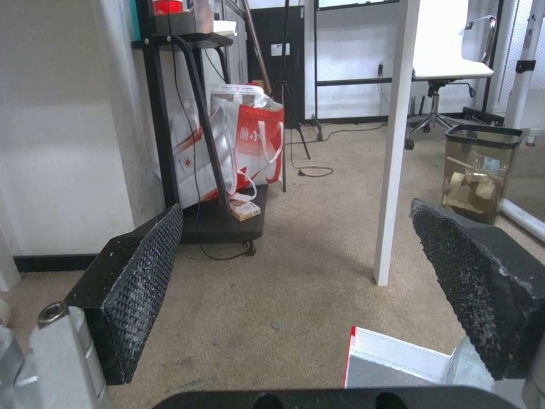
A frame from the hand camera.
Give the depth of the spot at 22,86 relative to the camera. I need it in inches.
30
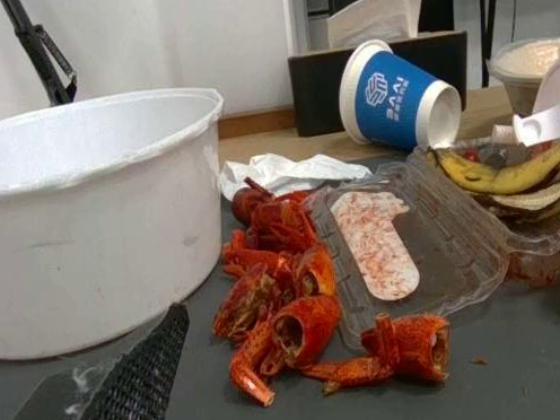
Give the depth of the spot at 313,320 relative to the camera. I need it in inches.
11
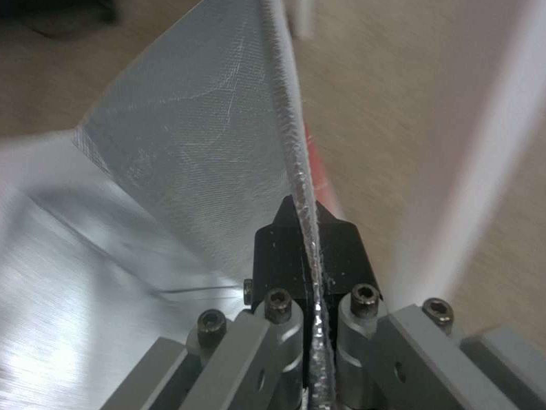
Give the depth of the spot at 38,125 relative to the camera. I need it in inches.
25
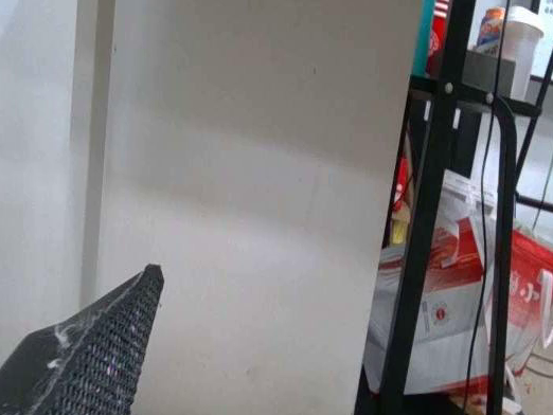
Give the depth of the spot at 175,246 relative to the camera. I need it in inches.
31
